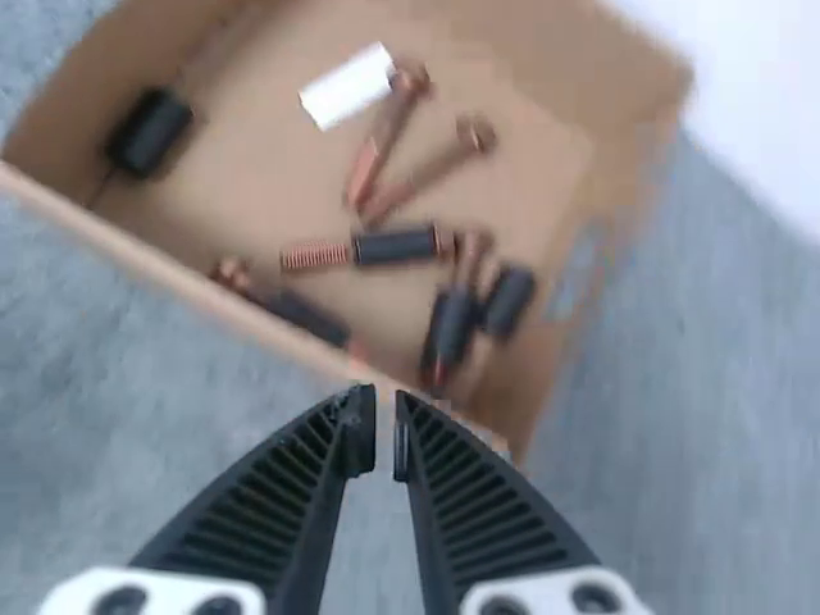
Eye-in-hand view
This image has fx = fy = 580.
> In a per-half count of items, which half's total, right or left, does the cardboard box at 244,192 not add to?
(A) left (B) right
(B)
> In the picture, is moving to the cardboard box at 244,192 from the centre a move towards or away from the right edge?
(A) away from (B) towards
(A)
